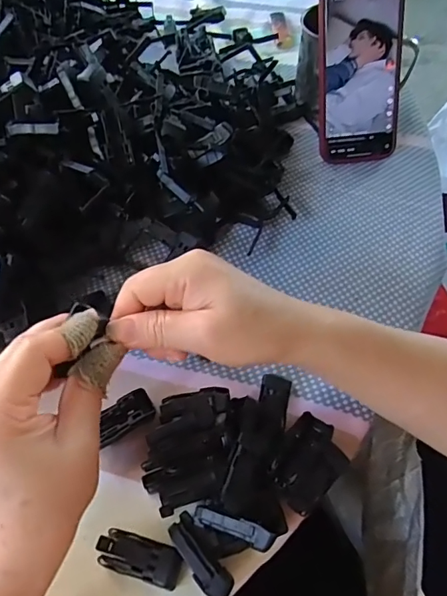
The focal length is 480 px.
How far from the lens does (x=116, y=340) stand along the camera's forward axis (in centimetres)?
24.9

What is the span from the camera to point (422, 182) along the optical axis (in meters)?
0.46

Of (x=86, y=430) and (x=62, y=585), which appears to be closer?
(x=86, y=430)

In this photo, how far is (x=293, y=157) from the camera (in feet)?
1.58

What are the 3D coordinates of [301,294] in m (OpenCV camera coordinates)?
(0.063, -0.003, 0.388)

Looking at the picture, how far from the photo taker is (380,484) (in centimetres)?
52.5

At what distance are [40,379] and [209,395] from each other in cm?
12.3

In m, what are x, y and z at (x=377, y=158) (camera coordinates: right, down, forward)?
(0.157, -0.142, 0.483)

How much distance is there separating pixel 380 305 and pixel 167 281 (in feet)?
0.67

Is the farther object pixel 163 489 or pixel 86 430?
pixel 163 489

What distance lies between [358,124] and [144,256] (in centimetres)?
25.2

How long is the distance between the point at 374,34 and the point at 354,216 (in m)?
0.17

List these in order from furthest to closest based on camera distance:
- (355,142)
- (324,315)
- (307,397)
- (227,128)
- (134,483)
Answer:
1. (355,142)
2. (227,128)
3. (307,397)
4. (134,483)
5. (324,315)

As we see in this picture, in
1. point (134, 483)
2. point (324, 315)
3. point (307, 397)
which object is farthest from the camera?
point (307, 397)

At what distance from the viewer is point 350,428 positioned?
328mm

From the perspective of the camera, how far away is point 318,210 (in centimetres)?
44.3

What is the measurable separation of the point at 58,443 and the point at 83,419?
0.02m

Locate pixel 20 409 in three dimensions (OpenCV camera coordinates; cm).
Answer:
(-8.9, 4.9, 20.8)

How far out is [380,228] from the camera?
0.43m

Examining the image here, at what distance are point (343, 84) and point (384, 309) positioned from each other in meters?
0.22

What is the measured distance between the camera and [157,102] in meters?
0.37

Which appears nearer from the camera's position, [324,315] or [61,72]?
[324,315]

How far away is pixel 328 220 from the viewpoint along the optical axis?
43.5cm
